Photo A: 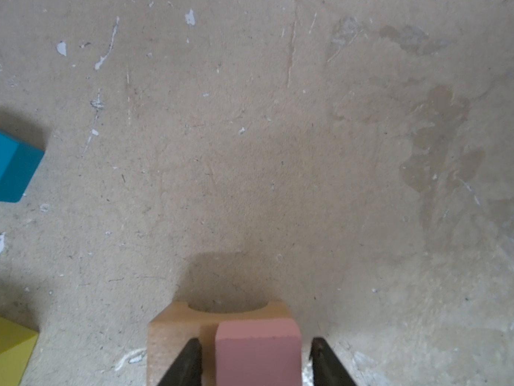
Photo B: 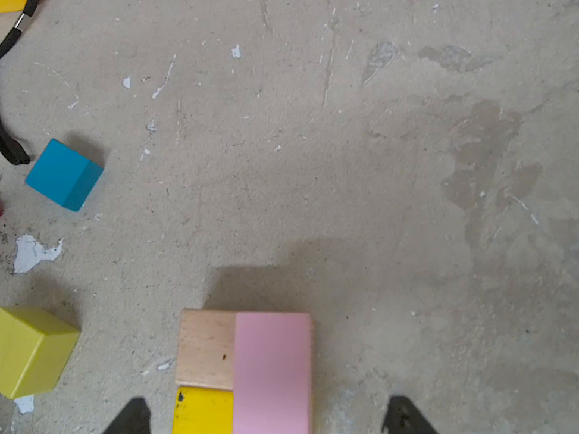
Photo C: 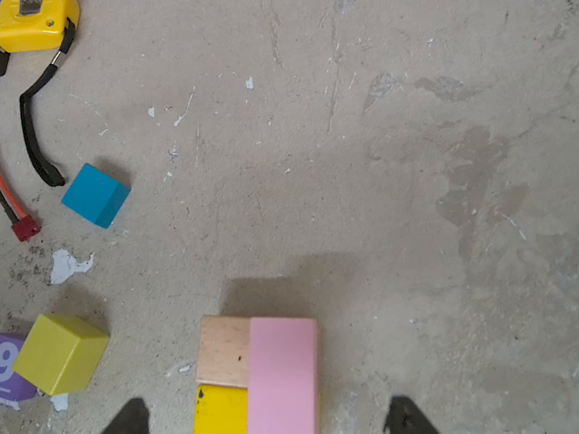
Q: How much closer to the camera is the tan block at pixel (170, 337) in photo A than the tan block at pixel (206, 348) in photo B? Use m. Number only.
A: 0.075
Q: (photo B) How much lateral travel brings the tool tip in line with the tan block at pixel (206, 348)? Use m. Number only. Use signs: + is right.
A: -0.024
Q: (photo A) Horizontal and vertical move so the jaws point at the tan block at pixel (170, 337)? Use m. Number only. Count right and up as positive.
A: [-0.033, +0.001]
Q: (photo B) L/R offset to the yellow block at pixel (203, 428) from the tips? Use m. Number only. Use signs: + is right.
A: -0.024
